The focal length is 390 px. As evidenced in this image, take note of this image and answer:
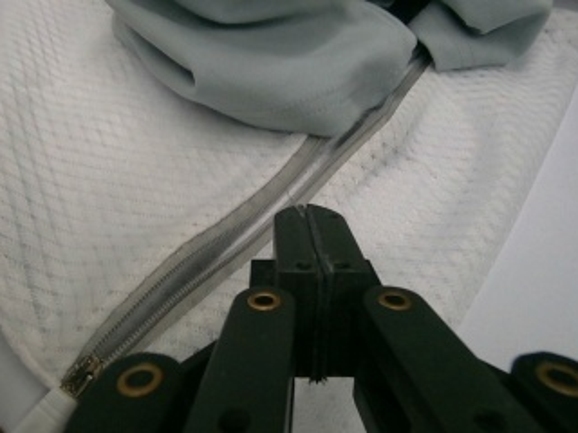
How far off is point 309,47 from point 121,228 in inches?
4.23

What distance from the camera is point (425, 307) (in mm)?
70

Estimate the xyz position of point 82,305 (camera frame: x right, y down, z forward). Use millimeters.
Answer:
(-66, 29, 121)

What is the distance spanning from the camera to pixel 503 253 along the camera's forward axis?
0.490 feet

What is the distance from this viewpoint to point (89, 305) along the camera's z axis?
12.1 centimetres

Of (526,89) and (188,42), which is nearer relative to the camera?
(188,42)

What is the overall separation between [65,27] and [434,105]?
0.644 feet

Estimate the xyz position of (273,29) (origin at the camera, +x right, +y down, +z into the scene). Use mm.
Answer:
(-7, -79, 164)

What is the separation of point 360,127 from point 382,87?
0.073 feet

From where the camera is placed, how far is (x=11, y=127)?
0.524 ft

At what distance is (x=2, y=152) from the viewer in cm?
15.2

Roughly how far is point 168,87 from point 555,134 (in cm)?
17.6

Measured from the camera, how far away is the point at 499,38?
0.21m

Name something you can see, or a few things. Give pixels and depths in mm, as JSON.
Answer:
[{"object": "grey zipper", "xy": [242, 233], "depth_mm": 142}, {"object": "crumpled pale grey-green garment", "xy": [279, 62], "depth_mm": 163}, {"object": "white textured cloth", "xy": [44, 181], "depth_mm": 146}]

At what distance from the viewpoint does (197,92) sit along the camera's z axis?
15.8cm

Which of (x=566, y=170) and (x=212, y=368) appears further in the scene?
(x=566, y=170)

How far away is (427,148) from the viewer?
17.4 cm

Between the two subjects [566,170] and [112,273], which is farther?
[566,170]
